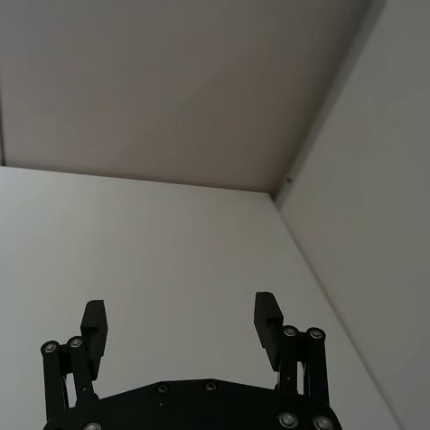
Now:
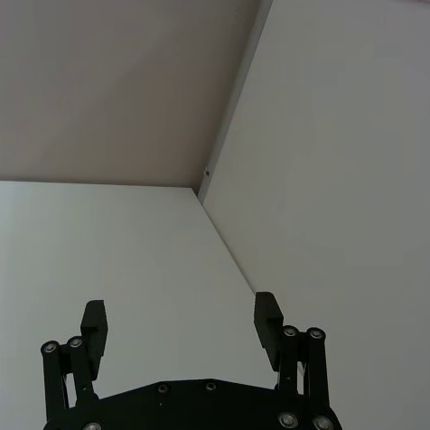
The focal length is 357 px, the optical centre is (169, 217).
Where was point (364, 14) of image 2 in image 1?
out of view
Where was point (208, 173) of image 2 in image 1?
[289, 180]
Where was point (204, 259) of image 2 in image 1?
[282, 270]
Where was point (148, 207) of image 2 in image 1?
[225, 210]
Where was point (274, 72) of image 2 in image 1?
[382, 79]
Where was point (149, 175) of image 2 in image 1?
[227, 177]
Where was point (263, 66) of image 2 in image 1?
[368, 71]
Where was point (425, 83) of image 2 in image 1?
out of view
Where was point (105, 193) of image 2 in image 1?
[182, 193]
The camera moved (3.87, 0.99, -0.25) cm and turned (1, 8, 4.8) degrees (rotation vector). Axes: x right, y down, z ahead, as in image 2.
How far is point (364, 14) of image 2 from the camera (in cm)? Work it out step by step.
Match in image 1: out of view, so can't triangulate
Depth ≈ 29.9 cm
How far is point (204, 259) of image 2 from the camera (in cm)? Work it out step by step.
Match in image 1: (282, 270)
Lens distortion: small
With the camera's turn undone = (282, 270) rotated by (-1, -8, -4.8) degrees = (234, 267)
Disparity in x = 234 − 204 = 30 px
Pixels from centre = 234 − 169 = 65 px
Depth = (focal length × move right − pixels from centre × move ahead) ÷ disparity = (357 × 3.87 − 65 × (-0.25)) ÷ 30 = (1381.59 − (-16.25)) ÷ 30 = 1397.84 ÷ 30 = 46.6 cm
